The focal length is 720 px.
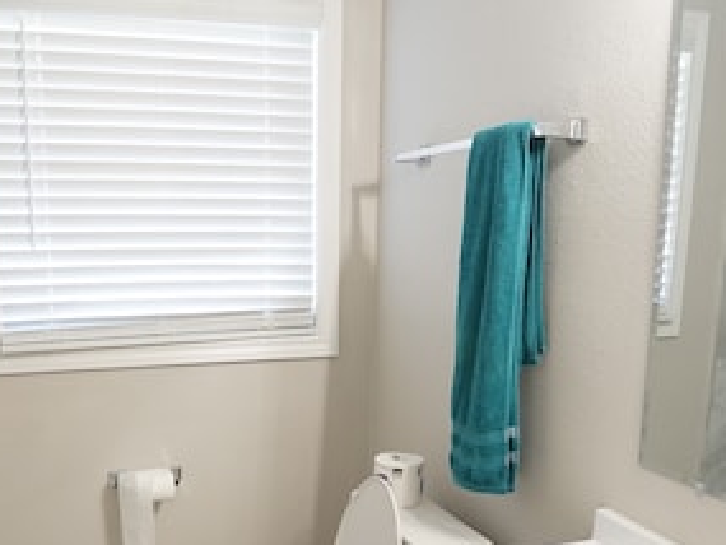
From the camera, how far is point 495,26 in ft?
5.73

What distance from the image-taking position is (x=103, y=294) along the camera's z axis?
2.01m

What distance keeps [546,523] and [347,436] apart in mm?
878

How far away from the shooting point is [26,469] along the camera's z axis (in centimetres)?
191

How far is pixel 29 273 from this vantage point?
6.32 feet

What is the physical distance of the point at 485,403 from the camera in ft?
4.94

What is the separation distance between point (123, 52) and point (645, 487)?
168 cm

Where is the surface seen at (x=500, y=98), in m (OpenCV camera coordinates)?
(0.29, -0.38, 1.73)

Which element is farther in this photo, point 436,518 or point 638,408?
point 436,518

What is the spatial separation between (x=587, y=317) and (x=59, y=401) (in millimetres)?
1420

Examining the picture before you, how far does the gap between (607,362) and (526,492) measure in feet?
1.25

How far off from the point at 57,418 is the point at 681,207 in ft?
5.37

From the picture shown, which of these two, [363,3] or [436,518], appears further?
[363,3]

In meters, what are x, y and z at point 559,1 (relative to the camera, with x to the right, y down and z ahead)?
(0.37, -0.52, 1.56)

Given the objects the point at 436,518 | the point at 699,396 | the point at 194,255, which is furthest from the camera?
the point at 194,255

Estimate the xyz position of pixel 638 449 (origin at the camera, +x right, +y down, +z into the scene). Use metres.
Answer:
(0.49, 0.33, 1.35)

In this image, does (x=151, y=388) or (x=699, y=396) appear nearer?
(x=699, y=396)

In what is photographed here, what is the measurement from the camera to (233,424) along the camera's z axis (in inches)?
84.8

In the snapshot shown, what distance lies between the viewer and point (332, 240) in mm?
2257

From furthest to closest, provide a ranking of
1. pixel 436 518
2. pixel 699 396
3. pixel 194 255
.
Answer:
pixel 194 255, pixel 436 518, pixel 699 396

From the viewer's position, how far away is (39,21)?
1920 mm

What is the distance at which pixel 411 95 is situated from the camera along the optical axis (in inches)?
82.8

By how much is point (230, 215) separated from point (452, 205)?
2.21 feet
